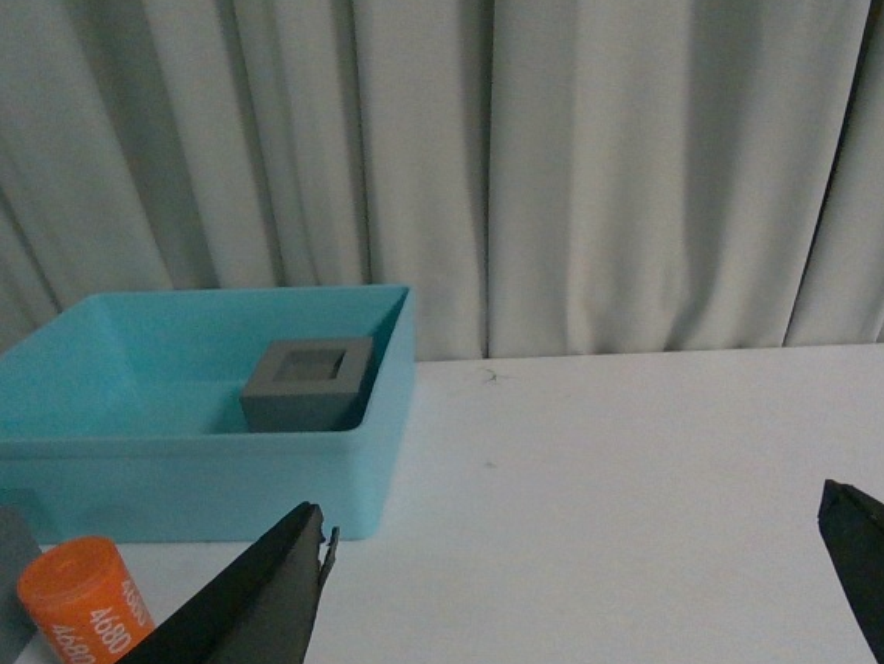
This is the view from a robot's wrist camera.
The left/right displacement of the orange cylinder relative to the tool tip is 22.6 cm to the left.
In the wrist camera image, pointing straight at the orange cylinder requires the gripper to move down.
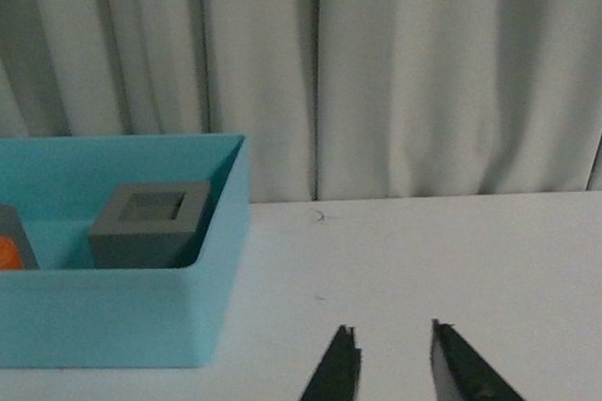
The left/right displacement of the square-recess cube at column 151, row 223 relative to the tool tip is 15.6 cm to the left.
